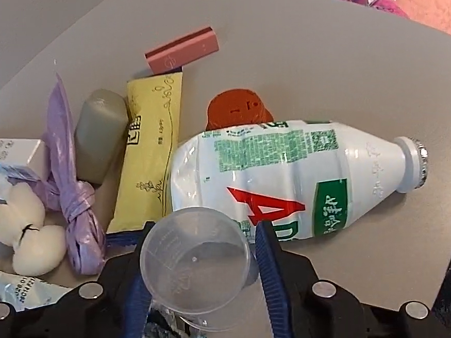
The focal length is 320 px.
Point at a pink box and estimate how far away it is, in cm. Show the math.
Location: (182, 49)
Endpoints: (147, 67), (217, 37)
Size in pixels = sqrt((217 - 147)**2 + (67 - 37)**2) = 76 px
Actual size ~ 6.6 cm
Distance from the camera = focal length * actual size / size in pixels = 320 * 6.6 / 76 = 27.8 cm
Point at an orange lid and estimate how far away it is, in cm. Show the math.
Location: (238, 109)
Endpoints: (206, 111), (264, 103)
Size in pixels = sqrt((264 - 206)**2 + (111 - 103)**2) = 59 px
Actual size ~ 3.5 cm
Distance from the camera = focal length * actual size / size in pixels = 320 * 3.5 / 59 = 19.0 cm
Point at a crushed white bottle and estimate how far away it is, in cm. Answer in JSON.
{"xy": [289, 180], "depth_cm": 14.9}
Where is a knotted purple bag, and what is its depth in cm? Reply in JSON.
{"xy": [68, 176], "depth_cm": 19.4}
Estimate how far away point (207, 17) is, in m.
0.318
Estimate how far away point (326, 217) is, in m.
0.147
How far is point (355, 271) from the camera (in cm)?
14.8
